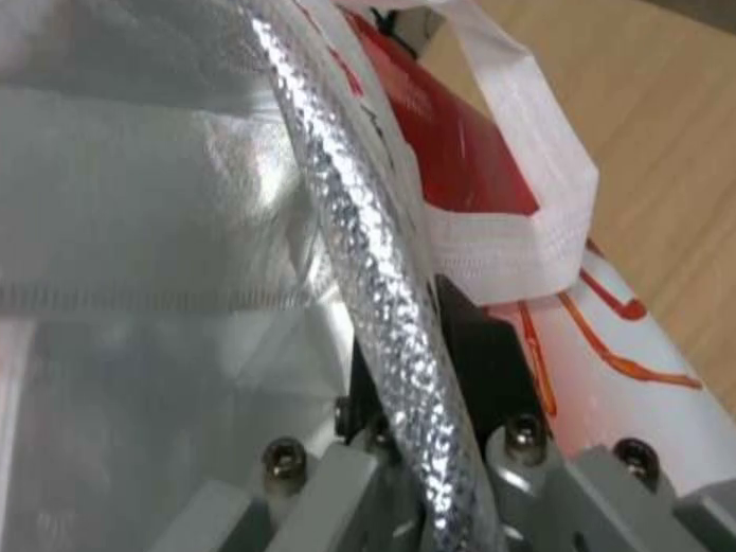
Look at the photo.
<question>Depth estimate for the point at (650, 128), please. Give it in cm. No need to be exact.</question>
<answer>38 centimetres</answer>
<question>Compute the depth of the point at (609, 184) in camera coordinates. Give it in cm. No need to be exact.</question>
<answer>39 centimetres</answer>
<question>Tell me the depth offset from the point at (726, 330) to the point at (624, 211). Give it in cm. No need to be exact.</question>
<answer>8 centimetres</answer>
